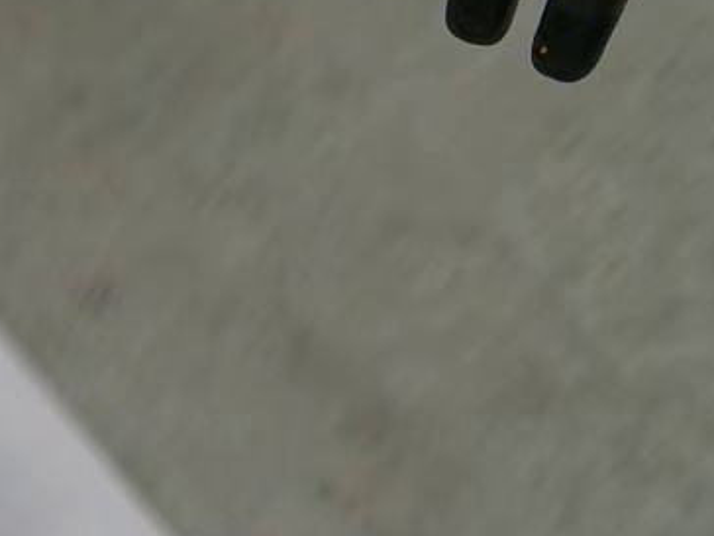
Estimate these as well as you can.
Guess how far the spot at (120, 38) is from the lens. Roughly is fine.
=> Somewhere near 50 centimeters.
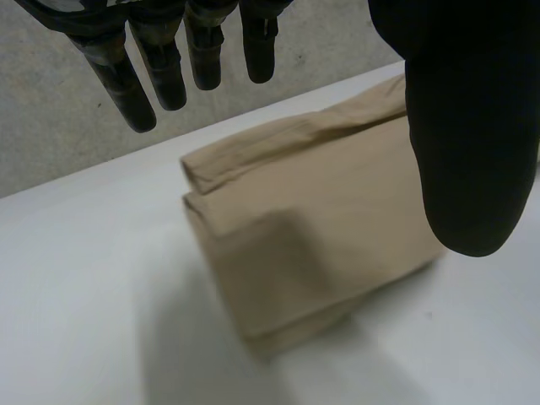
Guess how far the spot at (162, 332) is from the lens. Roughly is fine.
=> Somewhere near 25 centimeters.
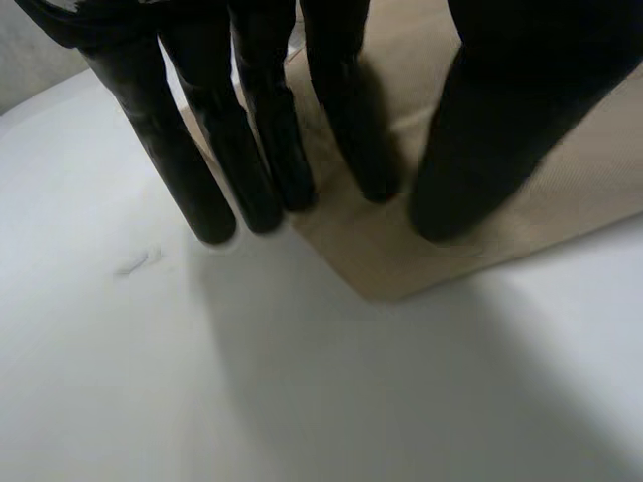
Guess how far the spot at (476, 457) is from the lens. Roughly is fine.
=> Somewhere near 10 centimeters.
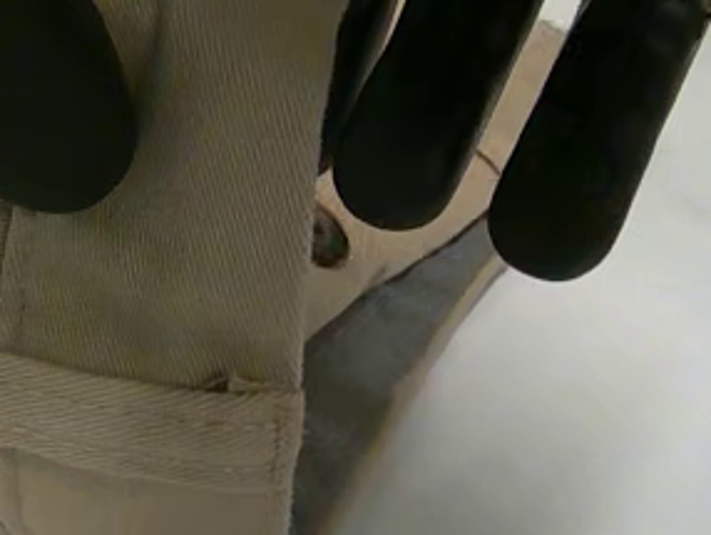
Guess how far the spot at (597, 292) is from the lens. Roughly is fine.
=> Somewhere near 28 centimeters.
